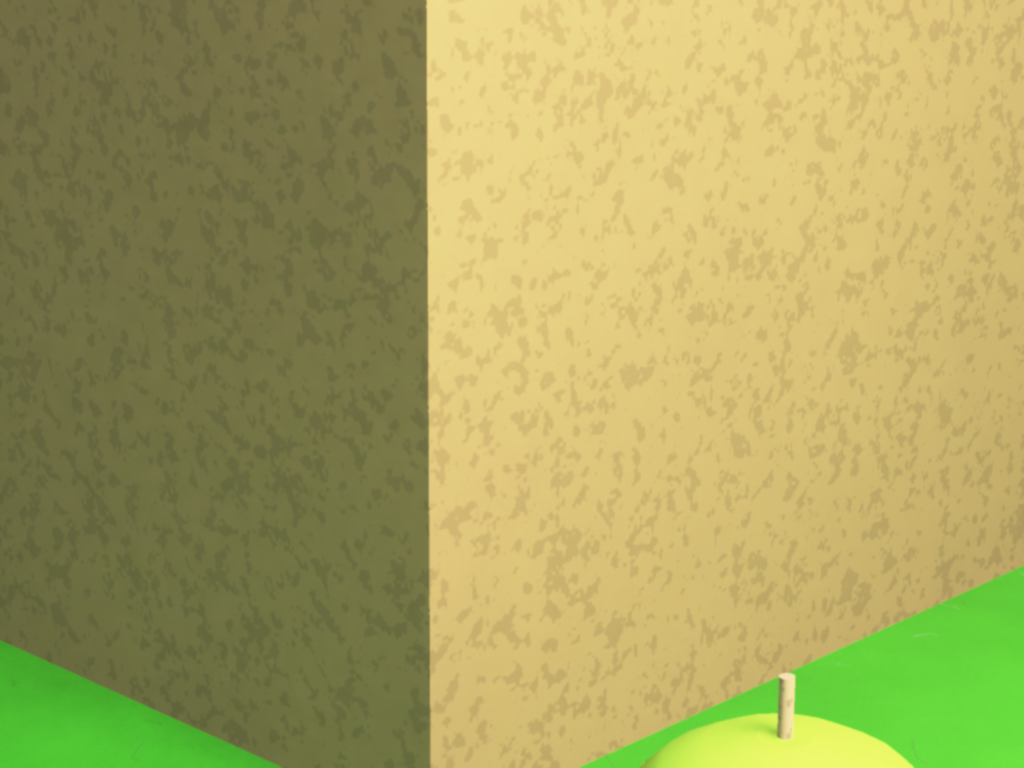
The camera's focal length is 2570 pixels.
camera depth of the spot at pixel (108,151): 51.8 cm
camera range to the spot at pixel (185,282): 51.0 cm
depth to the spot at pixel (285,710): 51.5 cm
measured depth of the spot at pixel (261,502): 50.7 cm
